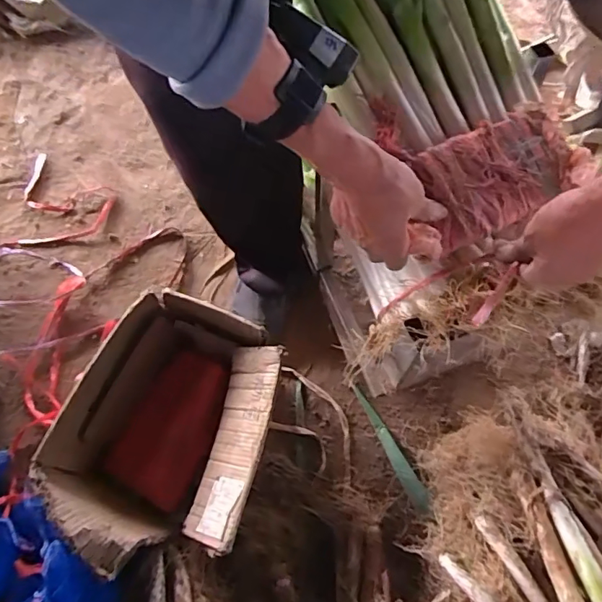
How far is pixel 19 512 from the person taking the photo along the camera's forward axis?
793mm

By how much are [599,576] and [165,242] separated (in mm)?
920

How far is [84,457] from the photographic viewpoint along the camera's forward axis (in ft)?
2.48

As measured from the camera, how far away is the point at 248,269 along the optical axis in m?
0.93

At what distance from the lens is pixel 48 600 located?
0.68 metres

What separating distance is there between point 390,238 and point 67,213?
90.0cm

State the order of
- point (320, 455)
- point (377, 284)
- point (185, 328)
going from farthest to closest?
1. point (320, 455)
2. point (185, 328)
3. point (377, 284)

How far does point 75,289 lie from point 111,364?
0.32 metres

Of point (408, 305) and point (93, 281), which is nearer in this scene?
point (408, 305)

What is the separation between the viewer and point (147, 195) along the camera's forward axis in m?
1.13

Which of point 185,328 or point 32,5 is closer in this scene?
point 185,328

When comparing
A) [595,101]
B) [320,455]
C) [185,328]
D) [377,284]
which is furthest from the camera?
[595,101]

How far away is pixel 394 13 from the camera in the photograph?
600mm

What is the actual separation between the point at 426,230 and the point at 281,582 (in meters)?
0.58

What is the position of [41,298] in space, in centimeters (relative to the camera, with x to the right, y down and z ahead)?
(-53.7, -0.5, 102.8)

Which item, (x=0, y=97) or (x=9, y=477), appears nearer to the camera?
(x=9, y=477)

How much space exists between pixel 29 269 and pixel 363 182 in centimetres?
92.5

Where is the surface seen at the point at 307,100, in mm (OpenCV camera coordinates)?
(5, -142, 352)

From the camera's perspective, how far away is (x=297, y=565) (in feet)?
2.52

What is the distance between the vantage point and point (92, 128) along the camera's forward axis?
1.24 metres

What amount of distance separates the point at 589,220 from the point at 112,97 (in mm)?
1220

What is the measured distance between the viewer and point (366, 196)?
0.42 metres

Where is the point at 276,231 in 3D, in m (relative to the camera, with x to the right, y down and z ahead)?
(-0.046, -0.134, 0.954)
